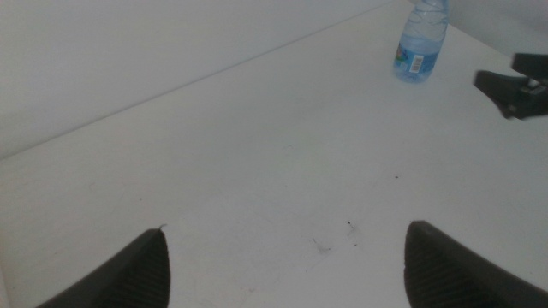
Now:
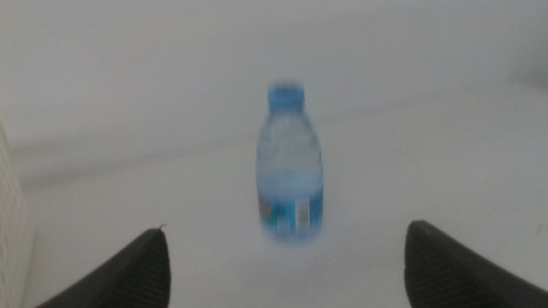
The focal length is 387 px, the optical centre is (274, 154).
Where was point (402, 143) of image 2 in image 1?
[306, 80]
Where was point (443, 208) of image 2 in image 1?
[334, 150]
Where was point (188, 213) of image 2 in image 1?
[127, 180]
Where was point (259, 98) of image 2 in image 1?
[172, 51]
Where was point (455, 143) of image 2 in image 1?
[349, 77]
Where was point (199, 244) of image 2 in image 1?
[143, 211]
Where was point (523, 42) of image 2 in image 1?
out of view
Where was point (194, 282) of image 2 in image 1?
hidden
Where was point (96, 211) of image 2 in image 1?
[40, 188]
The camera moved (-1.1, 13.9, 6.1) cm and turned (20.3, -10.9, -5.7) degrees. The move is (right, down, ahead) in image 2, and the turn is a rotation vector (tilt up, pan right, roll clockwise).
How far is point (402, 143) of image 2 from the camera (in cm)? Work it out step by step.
In image 1: (306, 80)
Lens distortion: small
Without the rotation = (306, 80) rotated by (-20.3, 10.9, 5.7) degrees = (383, 226)
Disparity in y = 226 - 143 = 83 px
Pixels from centre = 226 - 154 = 72 px
Depth = (focal length * move down - pixels from centre * move ahead) / disparity = (387 * 13.9 - 72 * 6.1) / 83 = (5379.3 - 439.2) / 83 = 4940.1 / 83 = 59.5 cm
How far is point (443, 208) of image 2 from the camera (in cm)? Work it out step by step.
In image 1: (334, 150)
Lens distortion: small
Without the rotation = (334, 150) rotated by (-20.3, 10.9, 5.7) degrees = (413, 307)
Disparity in y = 307 - 208 = 99 px
Pixels from centre = 307 - 154 = 153 px
Depth = (focal length * move down - pixels from centre * move ahead) / disparity = (387 * 13.9 - 153 * 6.1) / 99 = (5379.3 - 933.3) / 99 = 4446 / 99 = 44.9 cm
